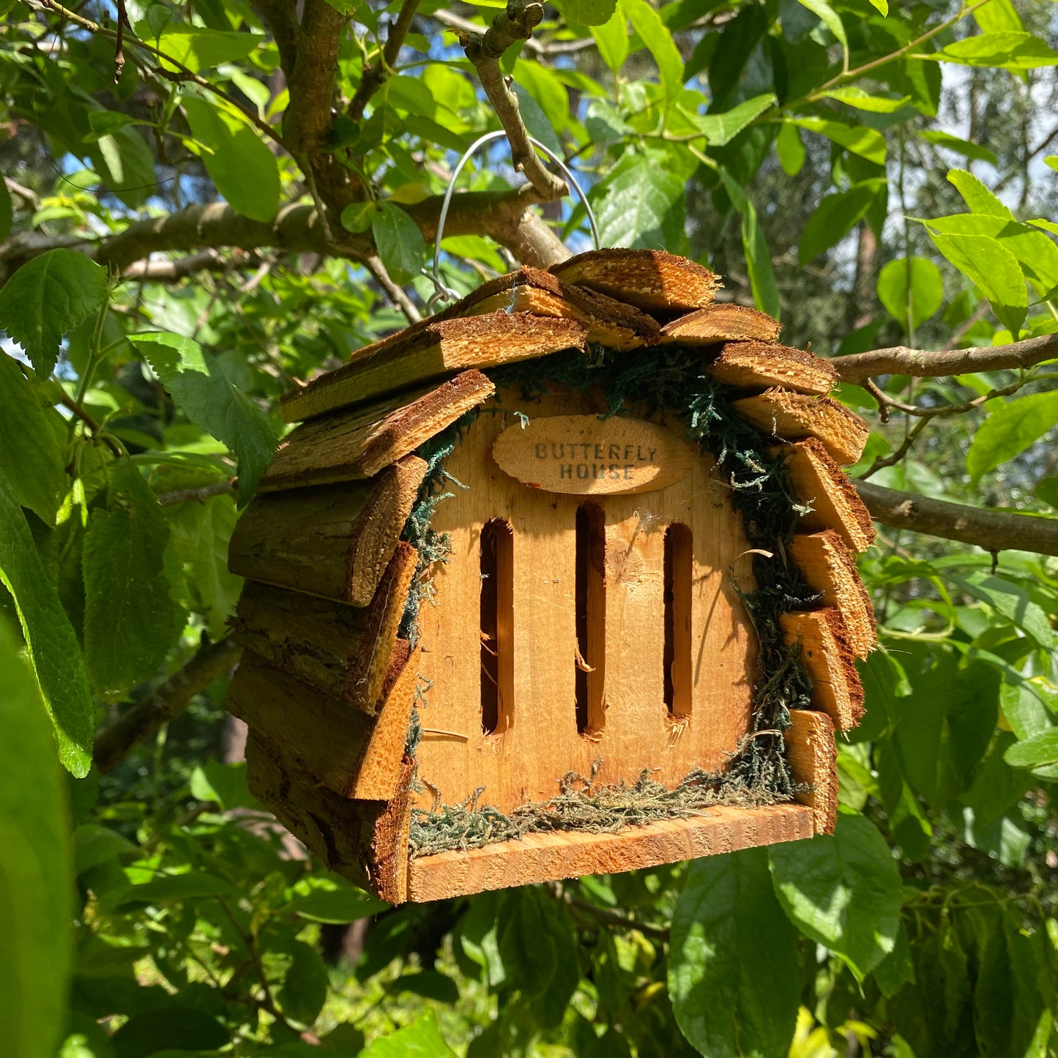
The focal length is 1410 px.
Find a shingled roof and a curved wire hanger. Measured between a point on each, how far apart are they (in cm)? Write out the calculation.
Shingled roof: at (382, 482), depth: about 42.5 cm
Curved wire hanger: at (447, 201), depth: about 50.5 cm
Offset in the image plane: about 10.4 cm
Depth offset = 50.5 - 42.5 = 8.0 cm
Straight-line distance = sqrt(offset in the image plane^2 + depth offset^2) = sqrt(10.4^2 + 8.0^2) = 13.1 cm
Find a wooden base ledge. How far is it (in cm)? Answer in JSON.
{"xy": [604, 851], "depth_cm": 45.6}
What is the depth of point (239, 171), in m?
0.585
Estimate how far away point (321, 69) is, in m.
0.540
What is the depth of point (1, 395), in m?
0.427
